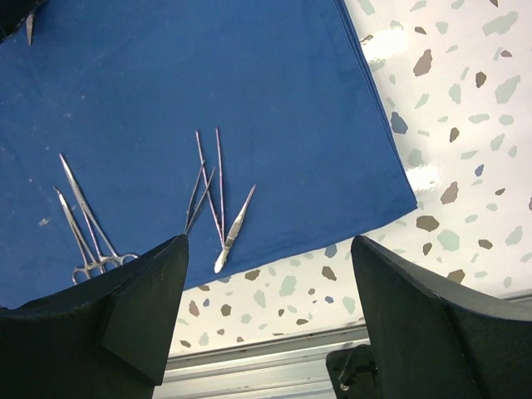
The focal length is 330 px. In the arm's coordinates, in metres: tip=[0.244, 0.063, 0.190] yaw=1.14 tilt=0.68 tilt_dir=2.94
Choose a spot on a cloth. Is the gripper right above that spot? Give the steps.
Cloth: at (117, 82)
Where the gripper would land: (303, 186)
Gap right in the image ≈ -0.184 m
Gap up in the image ≈ 0.099 m
Image right, in the arm's axes = (cos(yaw), sin(yaw)) = (cos(1.14), sin(1.14)) = (0.418, 0.909)
Image up, in the arm's axes = (-sin(yaw), cos(yaw)) = (-0.909, 0.418)
Move = gap right × image right + gap up × image up = -0.184 × (0.418, 0.909) + 0.099 × (-0.909, 0.418) = (-0.167, -0.126) m
Goal = tip + move = (0.244, 0.063) + (-0.167, -0.126) = (0.077, -0.063) m
Distance to move = √((-0.167)² + (-0.126)²) = 0.209 m
Lined up (within 0.02 m)? 0.209 ≥ 0.02, so no
